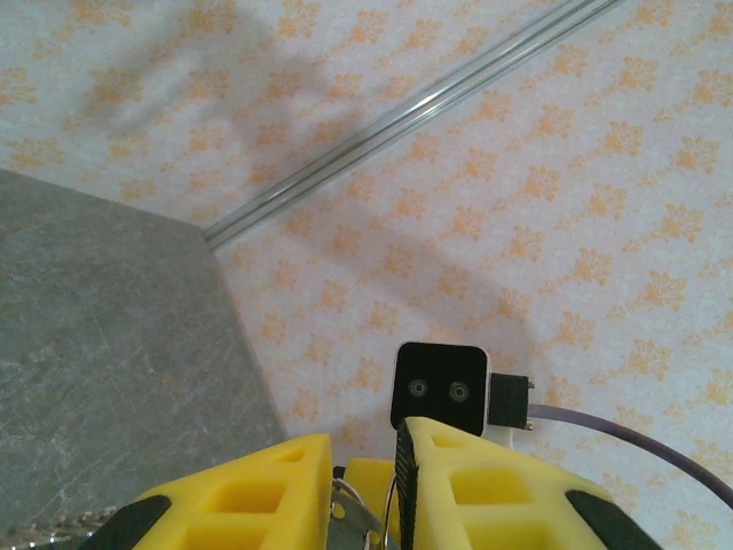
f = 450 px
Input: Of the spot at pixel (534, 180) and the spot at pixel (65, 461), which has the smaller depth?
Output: Going with the spot at pixel (65, 461).
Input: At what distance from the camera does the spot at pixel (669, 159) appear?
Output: Close to 62cm.
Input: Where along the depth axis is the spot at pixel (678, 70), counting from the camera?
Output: Looks like 62cm.
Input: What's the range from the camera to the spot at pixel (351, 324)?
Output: Depth: 74cm.
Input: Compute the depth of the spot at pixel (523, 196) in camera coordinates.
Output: The depth is 67cm.
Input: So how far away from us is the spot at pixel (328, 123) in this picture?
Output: Depth: 68cm.
